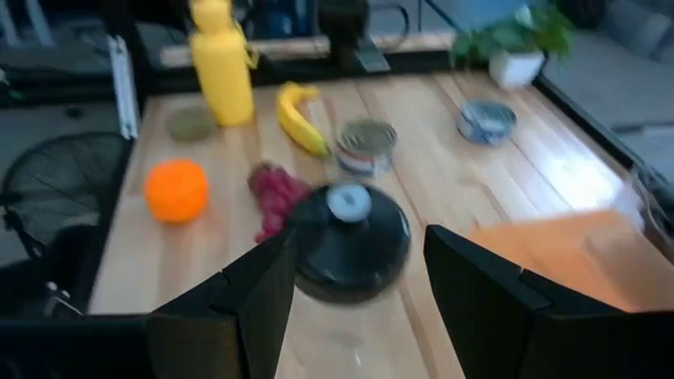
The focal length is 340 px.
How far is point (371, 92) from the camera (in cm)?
63.8
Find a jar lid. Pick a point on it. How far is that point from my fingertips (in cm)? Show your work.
Where the fingertips would meet: at (368, 244), depth ≈ 10.9 cm
Jar lid: at (350, 242), depth ≈ 15.6 cm
Ahead = object depth - fingertip depth = 15.6 - 10.9 = 4.7 cm
Right of the fingertips ≈ -0.4 cm
Down from the fingertips ≈ 0.7 cm
Distance = √(ahead² + right² + down²) = √(4.7² + (-0.4)² + 0.7²) = 4.8 cm
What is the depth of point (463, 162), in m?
0.514
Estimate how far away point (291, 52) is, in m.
0.709
